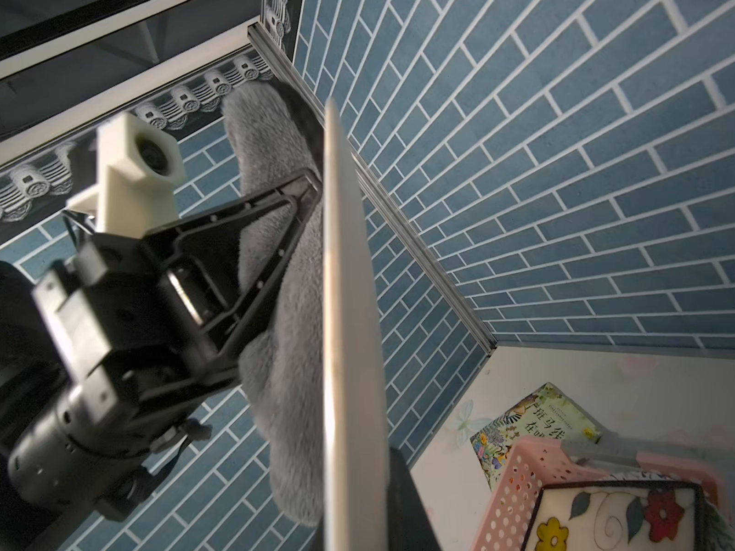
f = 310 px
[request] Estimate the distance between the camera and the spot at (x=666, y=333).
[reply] 504 millimetres
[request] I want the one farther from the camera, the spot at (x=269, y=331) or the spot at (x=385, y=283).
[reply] The spot at (x=385, y=283)
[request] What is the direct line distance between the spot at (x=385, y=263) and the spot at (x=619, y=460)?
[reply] 549 millimetres
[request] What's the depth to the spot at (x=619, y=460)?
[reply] 349 millimetres
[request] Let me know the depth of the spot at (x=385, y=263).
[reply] 789 millimetres
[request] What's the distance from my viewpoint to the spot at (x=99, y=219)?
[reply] 136 millimetres
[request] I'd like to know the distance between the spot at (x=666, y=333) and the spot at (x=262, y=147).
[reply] 661 millimetres
